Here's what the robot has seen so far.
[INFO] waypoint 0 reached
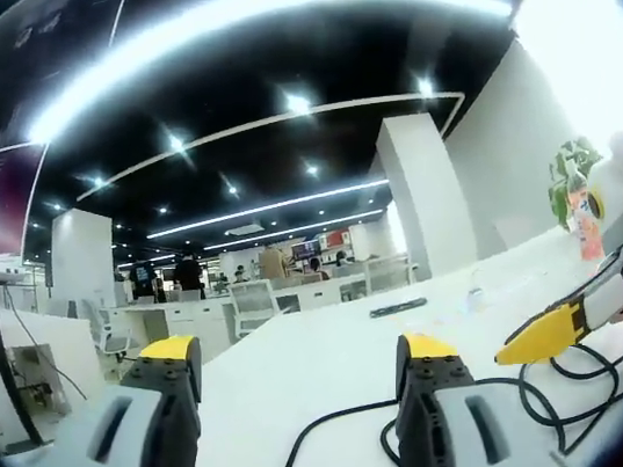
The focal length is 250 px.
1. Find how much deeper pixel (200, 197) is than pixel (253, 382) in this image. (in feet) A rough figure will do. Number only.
13
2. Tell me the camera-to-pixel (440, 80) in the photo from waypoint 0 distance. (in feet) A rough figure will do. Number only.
8
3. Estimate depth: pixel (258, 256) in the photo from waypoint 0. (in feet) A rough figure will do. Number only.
17
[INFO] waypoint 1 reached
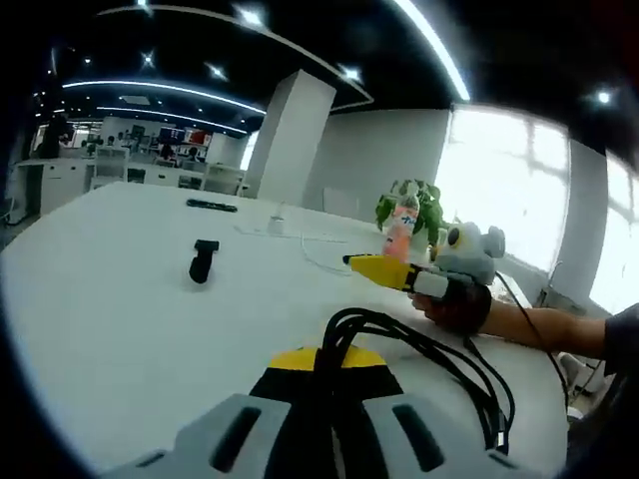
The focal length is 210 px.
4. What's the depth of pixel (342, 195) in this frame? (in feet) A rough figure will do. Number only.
5
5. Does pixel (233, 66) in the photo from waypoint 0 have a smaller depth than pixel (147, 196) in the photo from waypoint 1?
Nope
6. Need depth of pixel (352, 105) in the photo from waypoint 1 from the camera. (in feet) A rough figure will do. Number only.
10
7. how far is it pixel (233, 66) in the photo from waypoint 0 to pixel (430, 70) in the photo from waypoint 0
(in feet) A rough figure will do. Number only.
7
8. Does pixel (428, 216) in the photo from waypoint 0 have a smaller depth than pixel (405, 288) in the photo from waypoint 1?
Nope
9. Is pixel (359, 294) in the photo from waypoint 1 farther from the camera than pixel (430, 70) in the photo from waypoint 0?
Nope
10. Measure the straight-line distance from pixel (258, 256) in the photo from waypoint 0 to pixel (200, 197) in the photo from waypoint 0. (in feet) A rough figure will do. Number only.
6
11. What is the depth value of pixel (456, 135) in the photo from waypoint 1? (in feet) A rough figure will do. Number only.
7
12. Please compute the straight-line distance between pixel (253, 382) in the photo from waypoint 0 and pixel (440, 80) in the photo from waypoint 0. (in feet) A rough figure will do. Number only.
11
